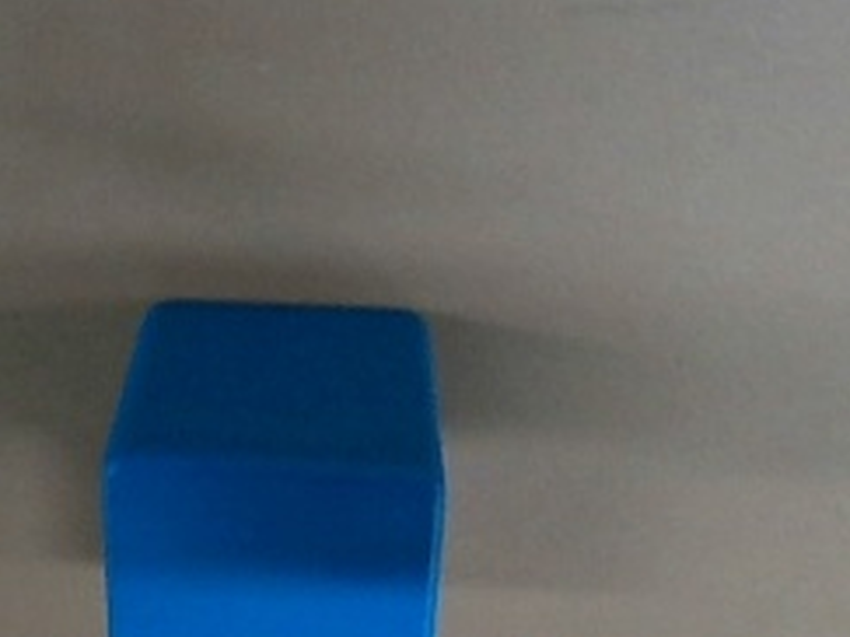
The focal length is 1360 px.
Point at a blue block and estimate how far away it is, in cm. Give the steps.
Location: (271, 463)
Edge pixels: (108, 510), (443, 524)
Size in pixels = sqrt((443 - 108)**2 + (524 - 510)**2) = 335 px
Physical size ~ 4.9 cm
Depth = focal length * physical size / size in pixels = 1360 * 4.9 / 335 = 19.9 cm
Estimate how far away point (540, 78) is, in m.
0.218
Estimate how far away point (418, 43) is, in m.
0.217
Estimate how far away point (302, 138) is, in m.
0.225
